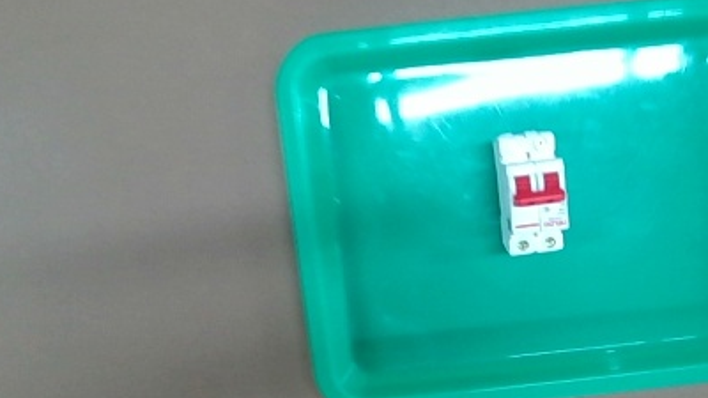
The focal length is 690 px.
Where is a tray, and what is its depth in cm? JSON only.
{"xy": [392, 267], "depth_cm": 49.3}
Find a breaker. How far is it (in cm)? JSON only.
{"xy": [535, 191], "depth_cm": 41.9}
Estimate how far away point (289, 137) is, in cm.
45.4
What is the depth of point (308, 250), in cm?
46.5
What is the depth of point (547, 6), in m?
0.463
